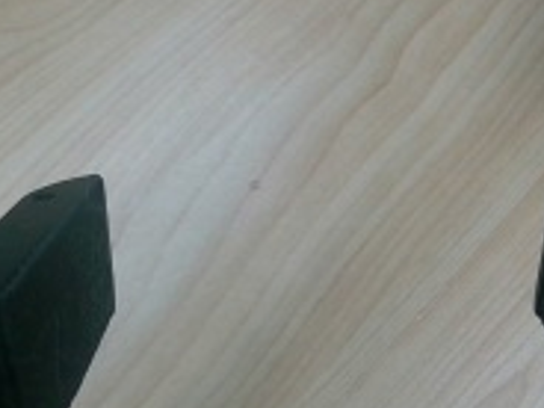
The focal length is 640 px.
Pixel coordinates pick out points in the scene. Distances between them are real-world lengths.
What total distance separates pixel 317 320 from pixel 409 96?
10.1 centimetres

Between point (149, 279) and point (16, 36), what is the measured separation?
117 millimetres

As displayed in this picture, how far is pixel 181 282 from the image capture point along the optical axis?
0.22 meters

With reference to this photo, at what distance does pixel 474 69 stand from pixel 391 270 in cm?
9.8

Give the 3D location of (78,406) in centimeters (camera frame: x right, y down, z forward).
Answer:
(-6.0, 6.3, 19.8)

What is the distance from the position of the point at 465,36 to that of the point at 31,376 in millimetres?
242

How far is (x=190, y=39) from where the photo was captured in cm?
26.3

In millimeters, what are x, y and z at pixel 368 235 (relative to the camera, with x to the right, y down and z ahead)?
(34, 11, 230)

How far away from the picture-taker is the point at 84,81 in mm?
251

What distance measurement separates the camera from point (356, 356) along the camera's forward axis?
0.689 feet

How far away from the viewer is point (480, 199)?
9.41 inches

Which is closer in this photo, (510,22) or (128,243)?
(128,243)

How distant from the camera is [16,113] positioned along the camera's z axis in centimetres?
24.3

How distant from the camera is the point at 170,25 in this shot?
266mm

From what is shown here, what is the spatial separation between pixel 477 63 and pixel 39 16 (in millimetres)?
180

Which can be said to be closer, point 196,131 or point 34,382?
point 34,382

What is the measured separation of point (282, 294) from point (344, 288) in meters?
0.02

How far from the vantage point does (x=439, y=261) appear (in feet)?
0.74

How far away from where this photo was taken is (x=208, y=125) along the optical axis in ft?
0.81

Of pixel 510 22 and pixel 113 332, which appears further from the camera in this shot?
pixel 510 22

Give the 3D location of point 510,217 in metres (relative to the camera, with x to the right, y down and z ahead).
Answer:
(0.088, 0.005, 0.236)

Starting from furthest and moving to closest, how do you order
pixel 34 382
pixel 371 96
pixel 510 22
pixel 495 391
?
1. pixel 510 22
2. pixel 371 96
3. pixel 495 391
4. pixel 34 382

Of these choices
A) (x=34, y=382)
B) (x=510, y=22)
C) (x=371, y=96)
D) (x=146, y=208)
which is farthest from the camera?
(x=510, y=22)
